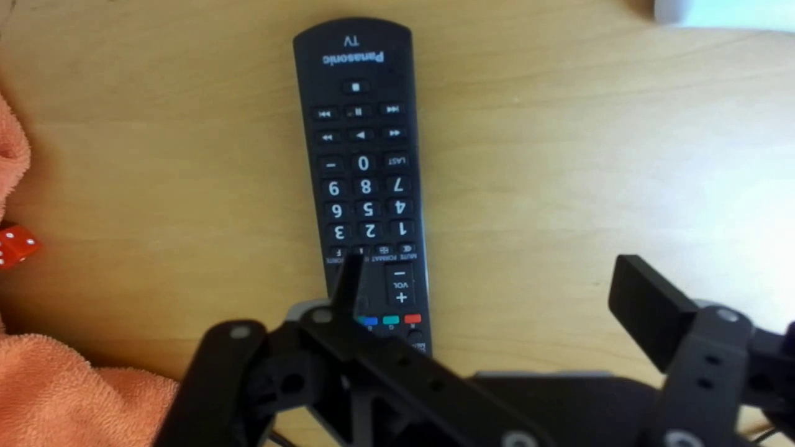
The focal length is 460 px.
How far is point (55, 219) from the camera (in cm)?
24.2
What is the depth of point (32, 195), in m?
0.239
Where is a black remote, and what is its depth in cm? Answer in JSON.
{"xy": [354, 54], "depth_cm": 18.9}
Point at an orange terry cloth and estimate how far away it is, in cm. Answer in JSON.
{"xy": [72, 405], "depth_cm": 22.3}
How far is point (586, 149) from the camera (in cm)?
22.2
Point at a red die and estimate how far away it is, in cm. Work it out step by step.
Pixel: (20, 244)
Opposite edges: (20, 226), (20, 261)
Span in the image = 261 - 226 = 35 px
Actual span ≈ 1.9 cm
Depth = focal length * actual span / span in the image = 460 * 1.9 / 35 = 25.0 cm
